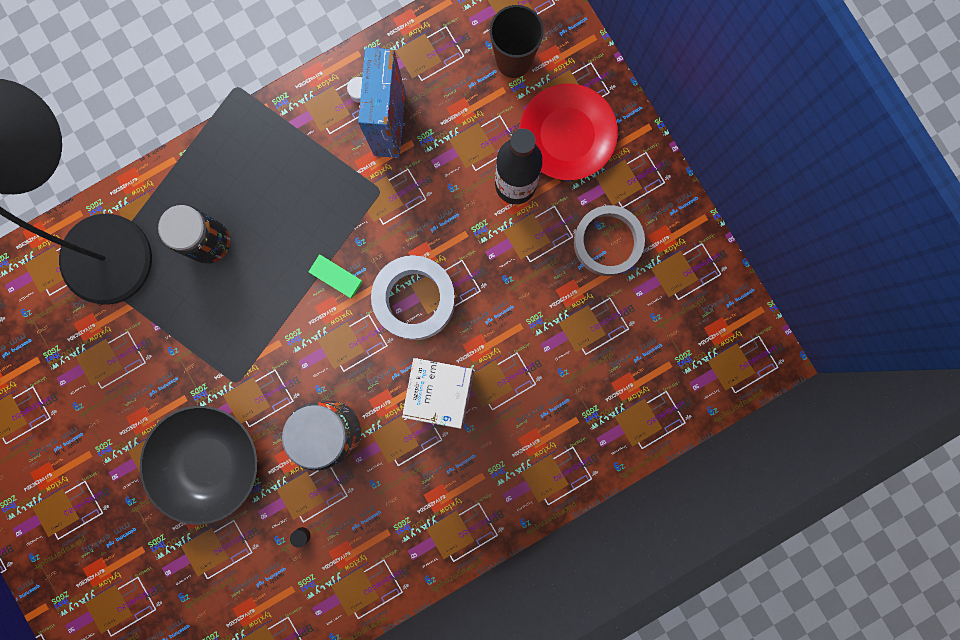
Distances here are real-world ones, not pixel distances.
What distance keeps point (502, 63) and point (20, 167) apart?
0.629m

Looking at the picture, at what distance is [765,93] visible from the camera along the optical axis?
946 millimetres

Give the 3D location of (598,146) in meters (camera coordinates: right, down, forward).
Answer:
(0.172, -0.251, 1.275)

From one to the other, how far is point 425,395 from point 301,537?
0.334 metres

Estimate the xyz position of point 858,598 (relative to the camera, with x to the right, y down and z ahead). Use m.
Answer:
(0.829, 0.610, 1.928)

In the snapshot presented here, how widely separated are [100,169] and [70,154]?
3.06 inches

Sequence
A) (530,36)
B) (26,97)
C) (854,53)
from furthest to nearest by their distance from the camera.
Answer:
1. (530,36)
2. (26,97)
3. (854,53)

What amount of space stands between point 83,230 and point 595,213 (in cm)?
73.2

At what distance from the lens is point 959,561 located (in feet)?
6.342

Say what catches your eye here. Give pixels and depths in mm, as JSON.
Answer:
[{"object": "box", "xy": [438, 393], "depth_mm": 1038}, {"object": "cup", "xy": [515, 39], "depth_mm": 1274}]

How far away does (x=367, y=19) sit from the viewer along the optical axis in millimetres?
2025

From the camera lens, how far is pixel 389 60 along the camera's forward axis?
1124 mm

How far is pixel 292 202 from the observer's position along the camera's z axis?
4.194 feet

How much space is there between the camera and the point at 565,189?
1.280 meters

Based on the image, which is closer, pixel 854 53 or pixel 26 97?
pixel 854 53

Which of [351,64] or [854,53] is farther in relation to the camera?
[351,64]

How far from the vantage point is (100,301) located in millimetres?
1253

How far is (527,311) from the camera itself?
1267 mm
